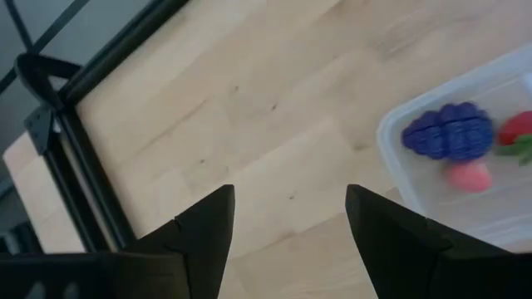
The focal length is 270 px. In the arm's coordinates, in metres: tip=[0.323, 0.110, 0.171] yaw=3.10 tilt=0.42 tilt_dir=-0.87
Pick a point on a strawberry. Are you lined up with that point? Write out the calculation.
Strawberry: pixel (516, 128)
Spot straight below the gripper: (328, 162)
Offset right in the image ~ 0.151 m
Offset up in the image ~ 0.032 m
Image right, in the arm's axes = (cos(yaw), sin(yaw)) = (cos(3.10), sin(3.10)) = (-0.999, 0.042)
Image up, in the arm's axes = (-sin(yaw), cos(yaw)) = (-0.042, -0.999)
Move = offset right * image right + offset up * image up = 0.151 * (-0.999, 0.042) + 0.032 * (-0.042, -0.999) = (-0.152, -0.026) m
Target = tip + move = (0.323, 0.110) + (-0.152, -0.026) = (0.171, 0.084) m
Length of the move = sqrt((-0.152)**2 + (-0.026)**2) = 0.154 m
Lined up (within 0.02 m)? 0.154 >= 0.02, so no
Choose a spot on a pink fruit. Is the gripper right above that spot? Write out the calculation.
Pink fruit: pixel (468, 174)
Spot straight below the gripper: (328, 162)
Offset right in the image ~ 0.115 m
Offset up in the image ~ -0.005 m
Image right, in the arm's axes = (cos(yaw), sin(yaw)) = (cos(3.10), sin(3.10)) = (-0.999, 0.042)
Image up, in the arm's axes = (-sin(yaw), cos(yaw)) = (-0.042, -0.999)
Move = offset right * image right + offset up * image up = 0.115 * (-0.999, 0.042) + (-0.005) * (-0.042, -0.999) = (-0.115, 0.010) m
Target = tip + move = (0.323, 0.110) + (-0.115, 0.010) = (0.208, 0.120) m
Length of the move = sqrt((-0.115)**2 + 0.010**2) = 0.115 m
Lined up (within 0.02 m)? 0.115 >= 0.02, so no
